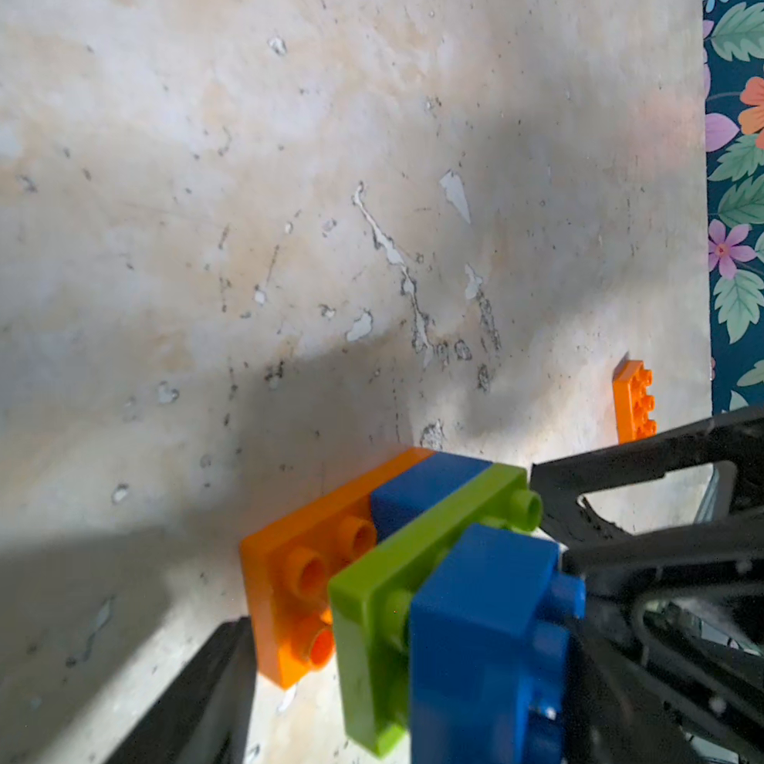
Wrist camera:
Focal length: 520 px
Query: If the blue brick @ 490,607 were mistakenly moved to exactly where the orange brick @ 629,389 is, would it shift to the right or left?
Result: right
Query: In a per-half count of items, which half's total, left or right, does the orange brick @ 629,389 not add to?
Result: left
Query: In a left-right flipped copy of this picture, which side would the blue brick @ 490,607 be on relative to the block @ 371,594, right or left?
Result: left
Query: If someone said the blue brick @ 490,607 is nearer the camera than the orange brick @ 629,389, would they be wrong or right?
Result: right
